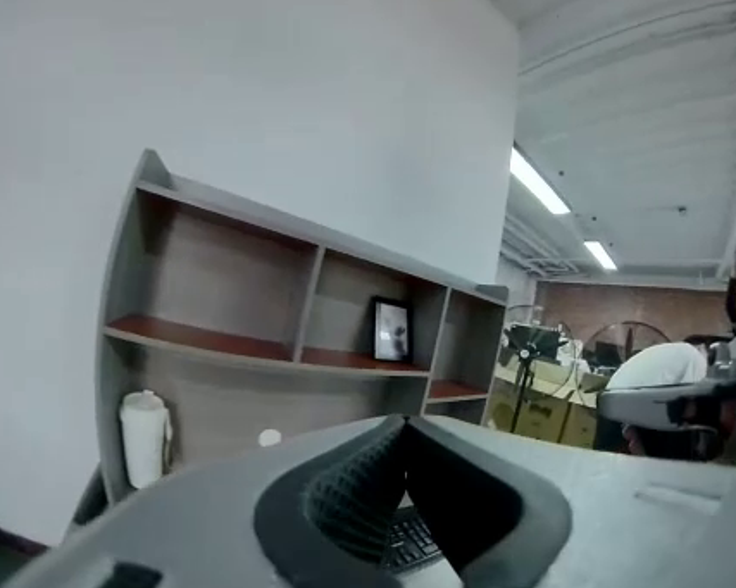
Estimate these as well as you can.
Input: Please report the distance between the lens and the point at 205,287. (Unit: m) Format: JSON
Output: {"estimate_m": 0.475}
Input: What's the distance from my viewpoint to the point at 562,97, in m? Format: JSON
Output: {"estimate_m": 1.316}
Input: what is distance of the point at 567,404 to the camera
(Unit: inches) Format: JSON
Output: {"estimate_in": 67.9}
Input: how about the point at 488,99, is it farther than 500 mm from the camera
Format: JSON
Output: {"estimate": true}
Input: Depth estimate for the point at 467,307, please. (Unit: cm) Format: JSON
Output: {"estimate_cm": 79.9}
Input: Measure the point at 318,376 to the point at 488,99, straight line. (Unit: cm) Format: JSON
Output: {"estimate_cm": 114.7}
